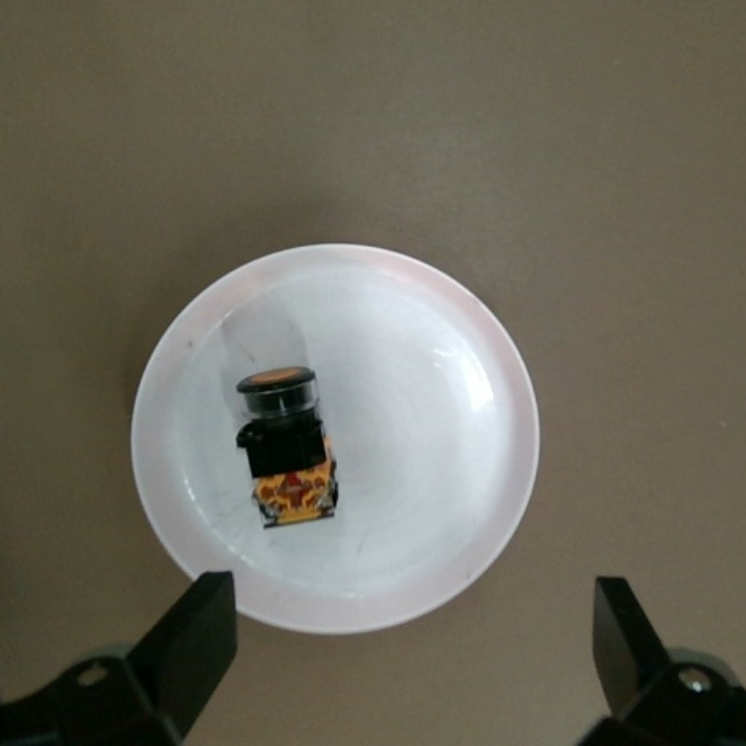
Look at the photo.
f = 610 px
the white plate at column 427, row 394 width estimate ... 18.2 cm.
